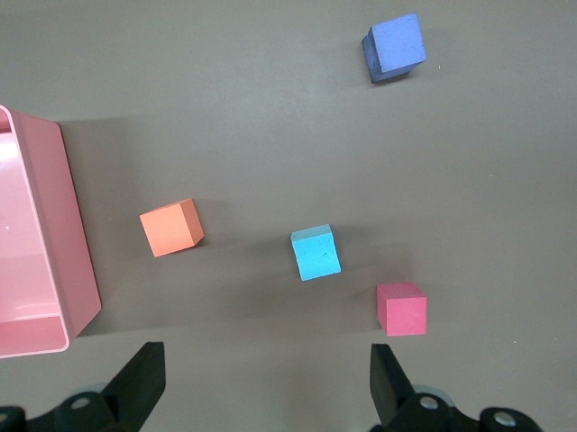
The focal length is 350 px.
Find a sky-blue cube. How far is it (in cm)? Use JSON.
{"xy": [313, 243], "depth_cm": 48.4}
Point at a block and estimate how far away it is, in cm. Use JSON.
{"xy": [173, 229], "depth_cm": 48.0}
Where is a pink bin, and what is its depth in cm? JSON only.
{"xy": [32, 159], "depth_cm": 43.8}
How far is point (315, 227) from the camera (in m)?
0.54
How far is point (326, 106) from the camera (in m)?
0.51
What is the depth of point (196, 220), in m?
0.53
